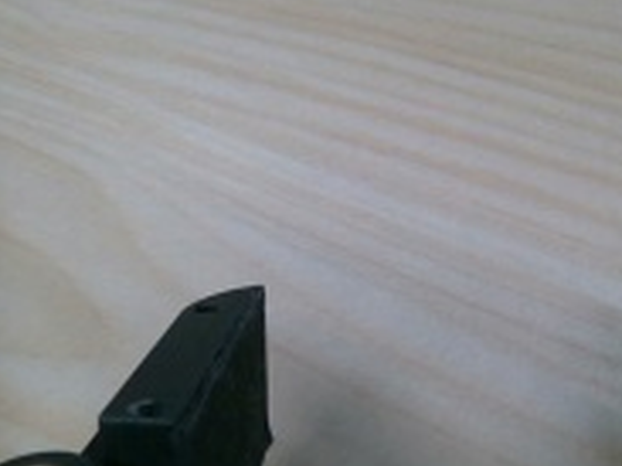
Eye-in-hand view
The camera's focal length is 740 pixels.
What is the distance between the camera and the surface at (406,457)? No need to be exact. 0.11 m.
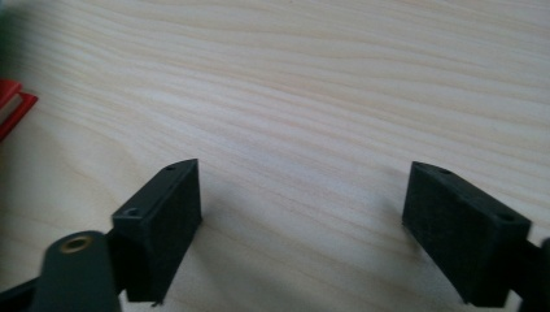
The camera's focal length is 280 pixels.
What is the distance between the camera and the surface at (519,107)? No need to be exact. 0.13 m.
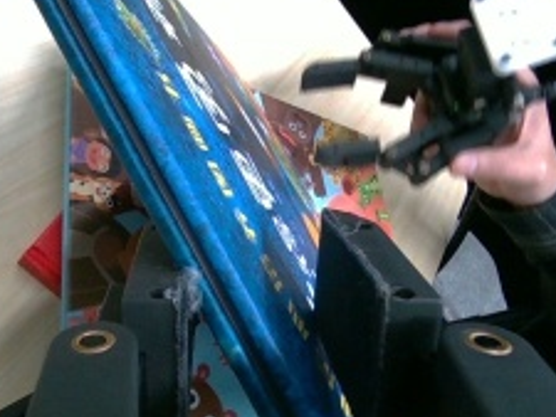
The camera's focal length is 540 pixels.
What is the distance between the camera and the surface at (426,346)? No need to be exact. 0.08 m.
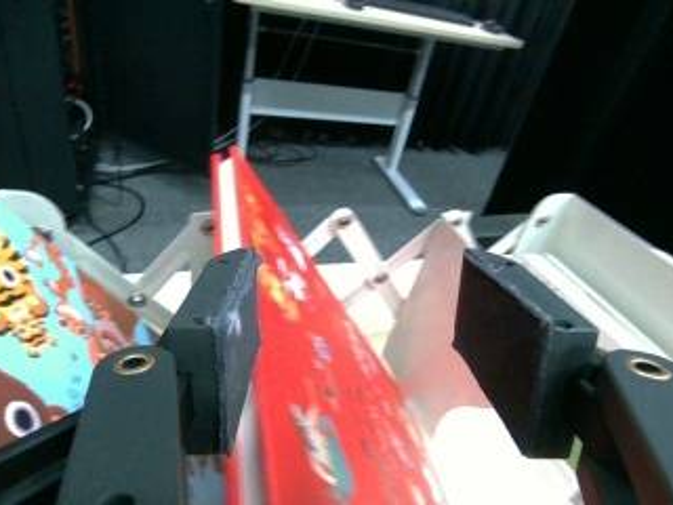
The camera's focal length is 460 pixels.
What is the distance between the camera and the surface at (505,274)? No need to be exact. 0.09 m.
